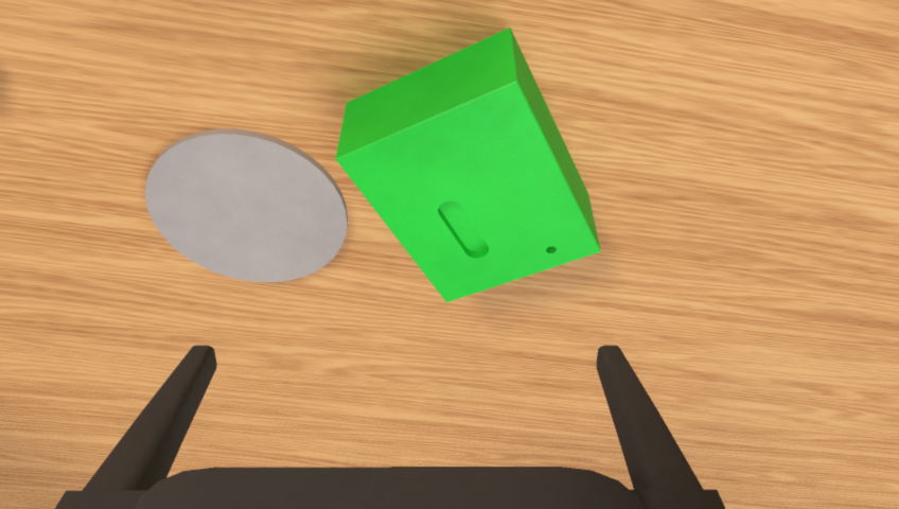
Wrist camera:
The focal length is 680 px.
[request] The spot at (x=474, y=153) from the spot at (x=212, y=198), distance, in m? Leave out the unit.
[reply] 0.138
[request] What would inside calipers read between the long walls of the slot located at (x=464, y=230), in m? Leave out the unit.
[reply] 0.011
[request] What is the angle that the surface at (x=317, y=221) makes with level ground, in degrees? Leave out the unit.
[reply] 0
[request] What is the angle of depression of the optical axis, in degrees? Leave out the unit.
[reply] 45
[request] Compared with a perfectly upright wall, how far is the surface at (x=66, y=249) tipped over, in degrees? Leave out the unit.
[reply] 90
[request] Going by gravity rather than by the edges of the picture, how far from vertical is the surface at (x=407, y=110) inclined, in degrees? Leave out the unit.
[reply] 0
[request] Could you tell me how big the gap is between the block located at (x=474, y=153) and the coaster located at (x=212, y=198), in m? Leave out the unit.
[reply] 0.028
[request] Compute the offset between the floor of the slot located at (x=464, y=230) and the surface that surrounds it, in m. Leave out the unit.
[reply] 0.004
